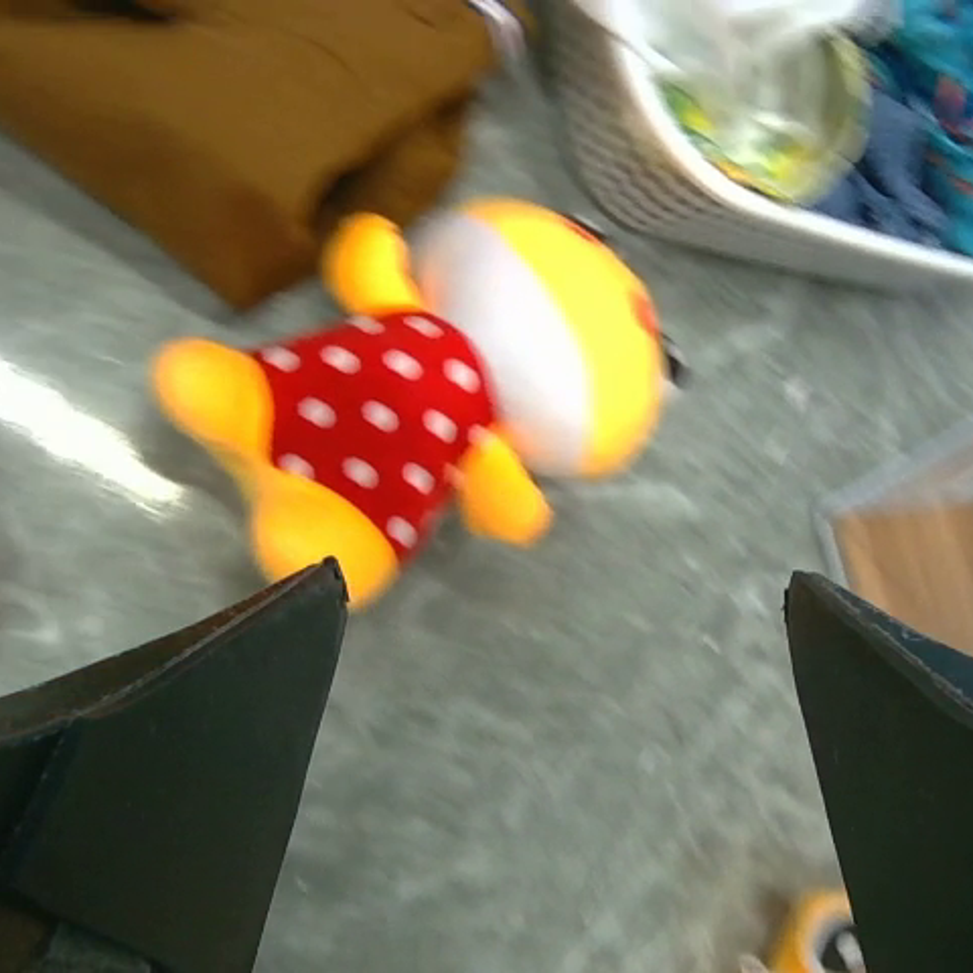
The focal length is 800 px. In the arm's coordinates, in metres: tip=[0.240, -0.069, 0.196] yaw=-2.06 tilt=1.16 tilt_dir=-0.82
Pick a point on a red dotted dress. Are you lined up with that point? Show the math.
Red dotted dress: at (384, 400)
Spot straight below the gripper: (287, 602)
Offset right in the image ~ 0.007 m
Offset up in the image ~ 0.065 m
Image right, in the arm's axes = (cos(yaw), sin(yaw)) = (cos(-2.06), sin(-2.06)) = (-0.470, -0.883)
Image up, in the arm's axes = (-sin(yaw), cos(yaw)) = (0.883, -0.470)
Move = offset right * image right + offset up * image up = 0.007 * (-0.470, -0.883) + 0.065 * (0.883, -0.470) = (0.054, -0.037) m
New position = tip + move = (0.240, -0.069) + (0.054, -0.037) = (0.294, -0.106) m
Distance to move = sqrt(0.054**2 + (-0.037)**2) = 0.065 m
Lined up (within 0.02 m)? 0.065 >= 0.02, so no
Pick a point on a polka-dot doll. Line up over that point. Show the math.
Polka-dot doll: at (501, 363)
Spot straight below the gripper: (287, 602)
Offset right in the image ~ 0.045 m
Offset up in the image ~ 0.083 m
Image right, in the arm's axes = (cos(yaw), sin(yaw)) = (cos(-2.06), sin(-2.06)) = (-0.470, -0.883)
Image up, in the arm's axes = (-sin(yaw), cos(yaw)) = (0.883, -0.470)
Move = offset right * image right + offset up * image up = 0.045 * (-0.470, -0.883) + 0.083 * (0.883, -0.470) = (0.052, -0.079) m
New position = tip + move = (0.240, -0.069) + (0.052, -0.079) = (0.292, -0.148) m
Distance to move = sqrt(0.052**2 + (-0.079)**2) = 0.095 m
Lined up before the move (within 0.02 m)? 0.095 >= 0.02, so no
